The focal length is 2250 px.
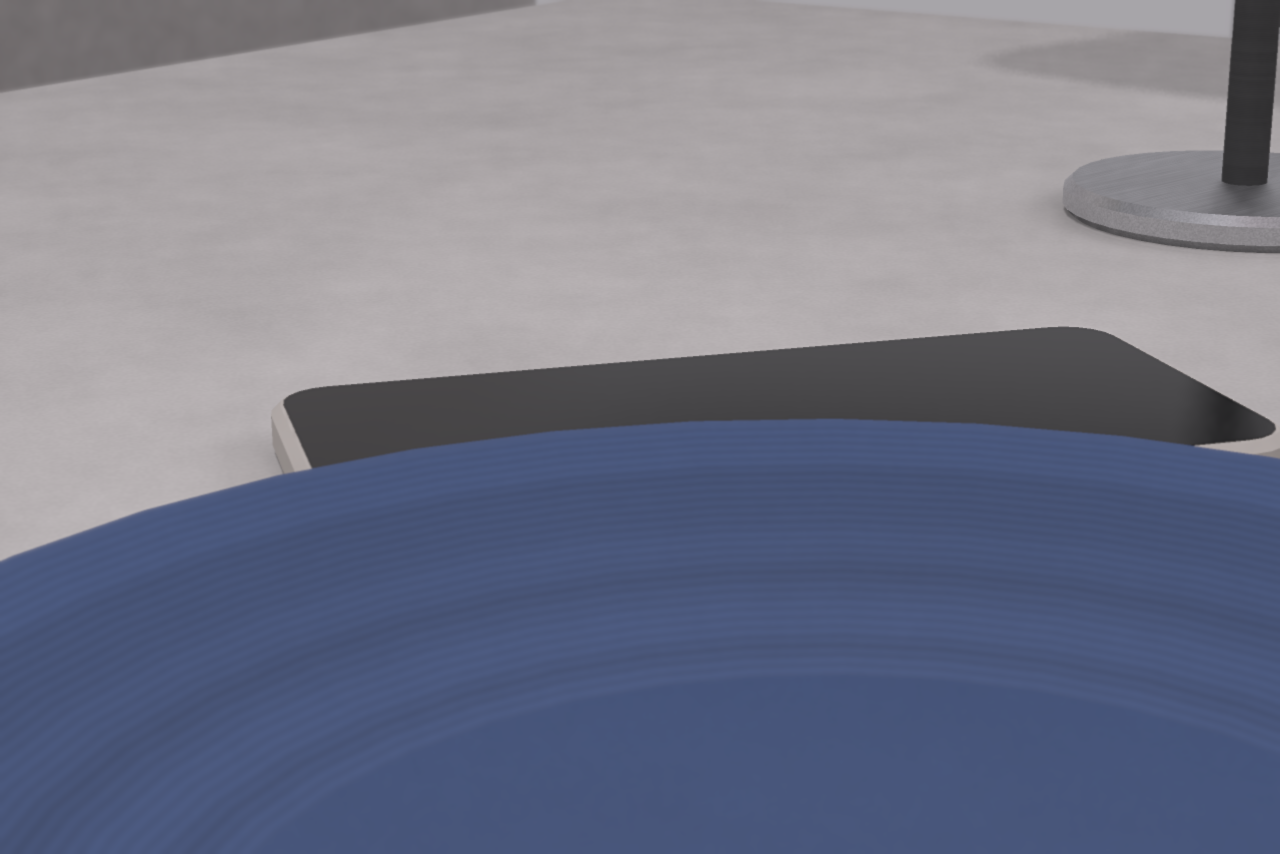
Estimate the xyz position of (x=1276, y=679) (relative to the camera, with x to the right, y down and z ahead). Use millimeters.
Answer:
(72, 29, 254)

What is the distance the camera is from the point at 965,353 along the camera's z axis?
1.255 feet

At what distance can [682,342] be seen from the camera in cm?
42.1

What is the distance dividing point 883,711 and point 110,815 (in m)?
0.087

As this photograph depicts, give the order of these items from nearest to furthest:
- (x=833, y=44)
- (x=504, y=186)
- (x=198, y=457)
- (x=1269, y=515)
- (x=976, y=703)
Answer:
(x=976, y=703) < (x=1269, y=515) < (x=198, y=457) < (x=504, y=186) < (x=833, y=44)

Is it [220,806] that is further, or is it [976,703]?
[976,703]

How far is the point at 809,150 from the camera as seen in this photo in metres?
0.608

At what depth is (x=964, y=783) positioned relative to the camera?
23.8 centimetres

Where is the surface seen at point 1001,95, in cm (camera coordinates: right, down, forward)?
(11.2, -10.2, 69.4)

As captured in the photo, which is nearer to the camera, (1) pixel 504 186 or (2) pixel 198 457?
(2) pixel 198 457

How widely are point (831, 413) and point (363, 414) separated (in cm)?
7.3

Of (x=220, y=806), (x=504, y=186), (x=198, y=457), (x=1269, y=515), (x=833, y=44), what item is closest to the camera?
(x=220, y=806)

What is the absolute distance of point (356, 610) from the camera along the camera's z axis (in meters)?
0.264

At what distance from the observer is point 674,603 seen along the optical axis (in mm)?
274

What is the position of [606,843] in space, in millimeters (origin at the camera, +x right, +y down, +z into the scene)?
(-3, 42, 226)

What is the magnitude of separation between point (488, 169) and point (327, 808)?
0.367m

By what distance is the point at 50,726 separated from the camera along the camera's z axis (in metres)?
0.231

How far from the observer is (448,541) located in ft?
0.911

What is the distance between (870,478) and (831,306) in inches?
6.18

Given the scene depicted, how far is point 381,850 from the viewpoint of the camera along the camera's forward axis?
22.4 cm

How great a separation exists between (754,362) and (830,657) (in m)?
0.117

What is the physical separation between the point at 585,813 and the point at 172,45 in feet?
14.113

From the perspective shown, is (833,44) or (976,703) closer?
(976,703)
